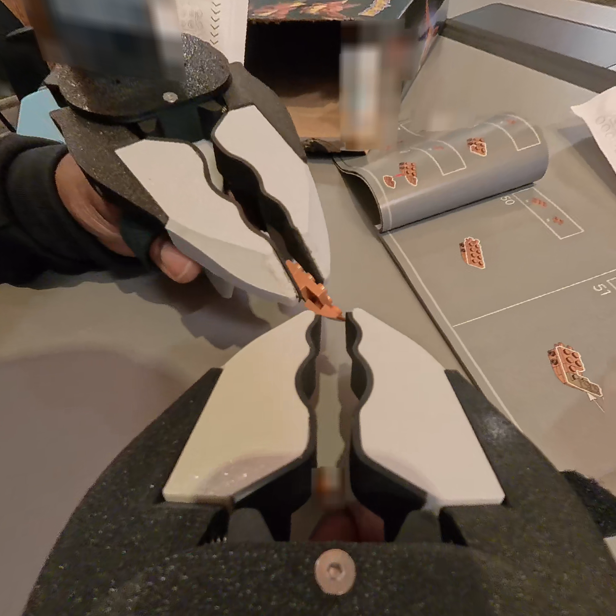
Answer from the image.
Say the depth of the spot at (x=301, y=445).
approximately 3 inches

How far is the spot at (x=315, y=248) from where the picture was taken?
approximately 5 inches

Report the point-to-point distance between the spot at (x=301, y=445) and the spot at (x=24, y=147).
approximately 11 inches

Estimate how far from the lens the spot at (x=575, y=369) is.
approximately 6 inches

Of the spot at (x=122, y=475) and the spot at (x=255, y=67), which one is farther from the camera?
the spot at (x=255, y=67)

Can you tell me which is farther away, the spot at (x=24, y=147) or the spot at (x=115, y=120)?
the spot at (x=24, y=147)

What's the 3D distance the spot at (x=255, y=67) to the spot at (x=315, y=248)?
approximately 19 inches

